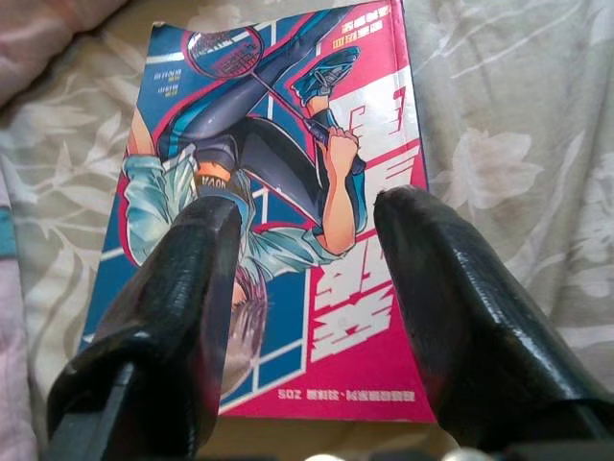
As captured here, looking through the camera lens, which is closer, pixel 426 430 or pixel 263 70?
pixel 426 430

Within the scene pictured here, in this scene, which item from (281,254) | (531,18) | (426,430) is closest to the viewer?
(426,430)

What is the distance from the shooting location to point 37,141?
0.759 ft

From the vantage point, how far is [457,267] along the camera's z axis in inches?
2.49

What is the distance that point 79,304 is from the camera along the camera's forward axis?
17.4 cm

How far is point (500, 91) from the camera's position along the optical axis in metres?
0.173

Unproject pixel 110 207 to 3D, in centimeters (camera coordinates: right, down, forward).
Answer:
(-9.8, -1.0, 19.3)

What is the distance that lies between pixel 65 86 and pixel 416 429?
0.279 metres

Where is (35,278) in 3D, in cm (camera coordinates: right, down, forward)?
(-13.0, 2.4, 18.6)

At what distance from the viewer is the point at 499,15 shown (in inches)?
7.69

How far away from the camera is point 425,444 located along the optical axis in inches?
4.88

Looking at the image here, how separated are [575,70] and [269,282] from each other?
16.4 centimetres

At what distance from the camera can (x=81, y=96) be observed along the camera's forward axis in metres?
0.242

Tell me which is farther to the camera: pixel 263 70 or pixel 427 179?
pixel 263 70

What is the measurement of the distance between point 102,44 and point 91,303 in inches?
7.59

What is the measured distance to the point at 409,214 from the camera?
82 millimetres

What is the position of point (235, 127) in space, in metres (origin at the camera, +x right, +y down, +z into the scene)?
(-0.034, -0.050, 0.189)

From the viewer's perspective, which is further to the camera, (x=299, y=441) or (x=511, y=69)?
(x=511, y=69)

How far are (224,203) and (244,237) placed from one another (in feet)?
0.224

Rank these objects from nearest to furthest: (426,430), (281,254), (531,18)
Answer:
1. (426,430)
2. (281,254)
3. (531,18)

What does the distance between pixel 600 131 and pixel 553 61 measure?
0.133 ft

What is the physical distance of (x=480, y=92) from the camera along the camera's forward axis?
6.93 inches
